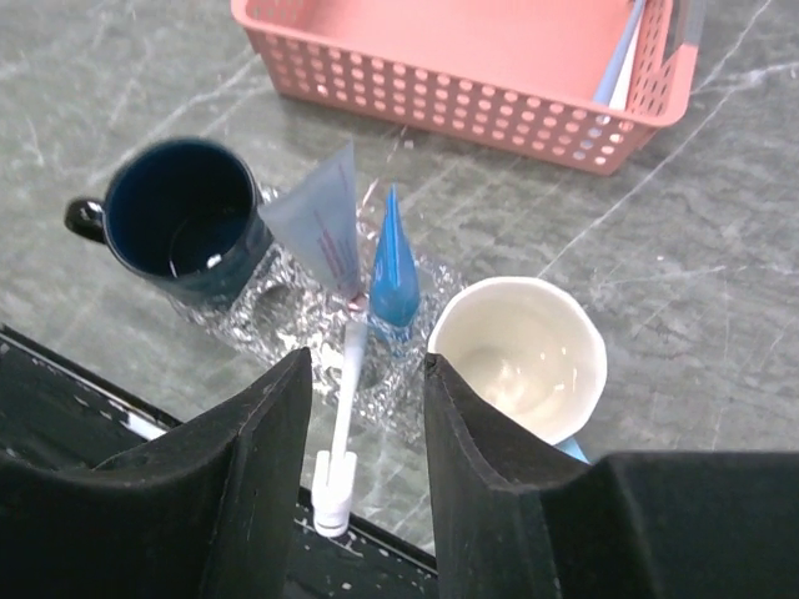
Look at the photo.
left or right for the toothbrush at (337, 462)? left
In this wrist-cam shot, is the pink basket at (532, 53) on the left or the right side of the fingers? right
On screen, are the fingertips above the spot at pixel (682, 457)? yes
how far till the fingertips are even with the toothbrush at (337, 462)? ~10 mm
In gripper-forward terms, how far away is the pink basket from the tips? ~349 mm
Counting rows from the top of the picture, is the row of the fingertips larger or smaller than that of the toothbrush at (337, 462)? smaller
